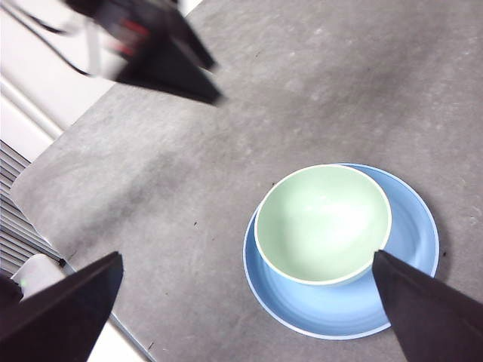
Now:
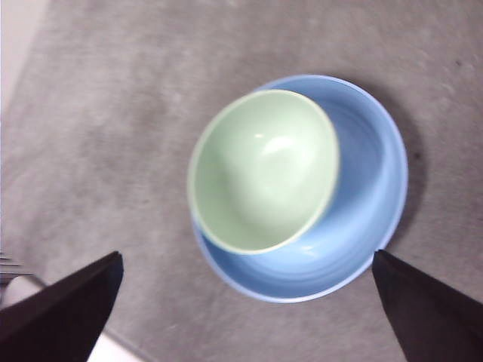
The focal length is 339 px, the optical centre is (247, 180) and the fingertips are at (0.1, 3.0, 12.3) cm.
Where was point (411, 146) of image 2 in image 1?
[441, 245]
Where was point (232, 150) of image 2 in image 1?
[292, 203]
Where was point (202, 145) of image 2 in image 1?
[273, 189]
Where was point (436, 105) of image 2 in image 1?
[466, 220]
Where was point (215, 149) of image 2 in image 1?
[280, 197]
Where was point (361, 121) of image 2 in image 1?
[405, 213]
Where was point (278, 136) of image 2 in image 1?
[335, 203]
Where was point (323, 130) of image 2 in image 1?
[379, 208]
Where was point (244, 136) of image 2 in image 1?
[306, 195]
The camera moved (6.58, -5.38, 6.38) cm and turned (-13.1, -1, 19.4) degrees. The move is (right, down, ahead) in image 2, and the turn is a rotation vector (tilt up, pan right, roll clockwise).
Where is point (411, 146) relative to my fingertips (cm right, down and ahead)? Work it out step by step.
Match in image 1: (441, 245)
Lens distortion: small
With the camera's turn undone = (441, 245) rotated by (13.1, 1, -19.4) degrees = (447, 99)
Shift in y = 99 − 146 = -47 px
Pixels from centre = 99 − 180 = -81 px
Depth = (focal length × move down − pixels from centre × move ahead) / shift = (339 × (-5.38) − (-81) × 6.38) / (-47) = (-1823.82 − (-516.78)) / (-47) = -1307.04 / (-47) = 27.8 cm
Right of the camera = (x − centre x) × depth / focal length = (411 − 247) × 27.8 / 339 = 13.4 cm
Down from the camera = (y − centre y) × depth / focal length = (146 − 180) × 27.8 / 339 = -2.8 cm
Offset = (right, down, depth) − fingertips = (13.4, -2.8, 27.8) − (0.1, 3.0, 12.3) = (13.3, -5.8, 15.5) cm
Between the fingers? no
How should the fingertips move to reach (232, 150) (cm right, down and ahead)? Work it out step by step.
Match in image 1: (292, 203)
Lens distortion: small
With the camera's turn undone = (292, 203) rotated by (13.1, 1, -19.4) degrees = (291, 109)
Shift in x = 291 − 232 = 59 px
Pixels from centre = 291 − 247 = 44 px
Depth = (focal length × move right − pixels from centre × move ahead) / shift = (339 × 6.58 − 44 × 6.38) / 59 = (2230.62 − 280.72) / 59 = 1949.9 / 59 = 33.0 cm
Right of the camera = (x − centre x) × depth / focal length = (232 − 247) × 33.0 / 339 = -1.5 cm
Down from the camera = (y − centre y) × depth / focal length = (150 − 180) × 33.0 / 339 = -2.9 cm
Offset = (right, down, depth) − fingertips = (-1.5, -2.9, 33.0) − (0.1, 3.0, 12.3) = (-1.6, -5.9, 20.7) cm
Between the fingers? no
